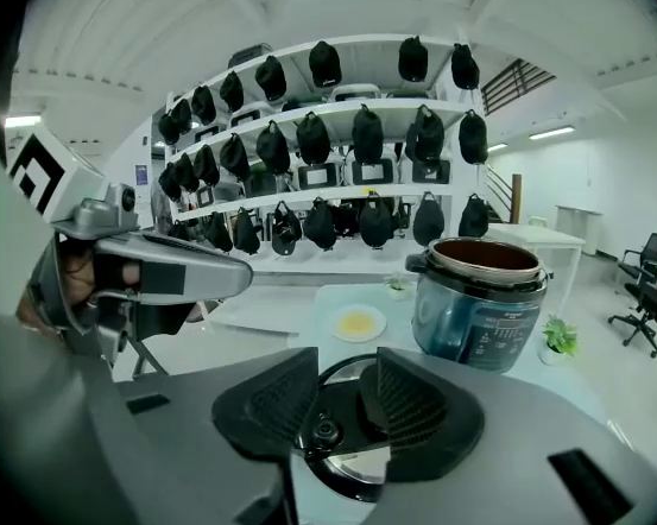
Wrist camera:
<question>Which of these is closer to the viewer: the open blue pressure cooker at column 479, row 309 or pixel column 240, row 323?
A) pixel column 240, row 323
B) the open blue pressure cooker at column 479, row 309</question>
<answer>B</answer>
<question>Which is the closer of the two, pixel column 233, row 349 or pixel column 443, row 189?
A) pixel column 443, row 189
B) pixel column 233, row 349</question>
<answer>A</answer>
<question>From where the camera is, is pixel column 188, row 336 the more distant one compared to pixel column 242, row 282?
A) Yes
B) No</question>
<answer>A</answer>
